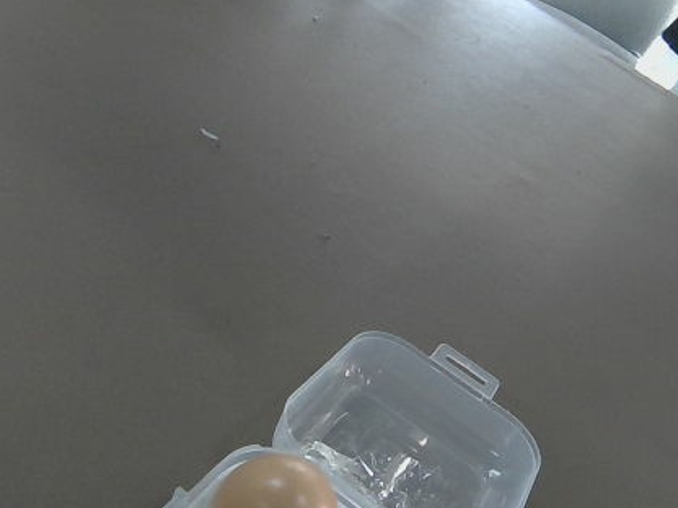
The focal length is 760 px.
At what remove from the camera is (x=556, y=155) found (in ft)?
2.261

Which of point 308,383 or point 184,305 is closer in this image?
point 308,383

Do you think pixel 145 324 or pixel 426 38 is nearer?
pixel 145 324

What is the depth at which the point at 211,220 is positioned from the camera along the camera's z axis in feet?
1.392

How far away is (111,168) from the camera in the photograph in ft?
1.403

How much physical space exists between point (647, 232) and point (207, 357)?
440 mm

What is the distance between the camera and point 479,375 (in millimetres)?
361

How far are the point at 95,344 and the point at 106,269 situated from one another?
4.9 centimetres

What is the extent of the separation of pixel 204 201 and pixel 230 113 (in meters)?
0.110

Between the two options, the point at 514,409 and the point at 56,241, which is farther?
the point at 514,409

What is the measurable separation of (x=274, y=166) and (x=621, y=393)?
0.257 metres

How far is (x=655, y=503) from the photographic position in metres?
0.376

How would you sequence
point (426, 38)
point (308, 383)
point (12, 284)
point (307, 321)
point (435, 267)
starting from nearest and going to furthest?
1. point (308, 383)
2. point (12, 284)
3. point (307, 321)
4. point (435, 267)
5. point (426, 38)

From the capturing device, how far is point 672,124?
0.915 meters

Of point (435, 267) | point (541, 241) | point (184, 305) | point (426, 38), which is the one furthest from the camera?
point (426, 38)

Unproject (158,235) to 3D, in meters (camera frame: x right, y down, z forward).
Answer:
(-0.092, -0.009, 0.398)

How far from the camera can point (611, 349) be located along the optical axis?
1.557ft

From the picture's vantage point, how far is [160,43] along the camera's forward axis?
22.21 inches

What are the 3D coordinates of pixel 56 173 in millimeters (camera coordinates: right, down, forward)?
(-146, -42, 406)

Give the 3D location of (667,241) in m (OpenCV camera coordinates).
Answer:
(0.283, -0.011, 0.637)

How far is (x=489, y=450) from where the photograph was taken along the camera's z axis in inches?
13.66

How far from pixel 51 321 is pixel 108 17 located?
31.1 cm

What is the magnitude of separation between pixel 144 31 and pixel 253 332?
299mm
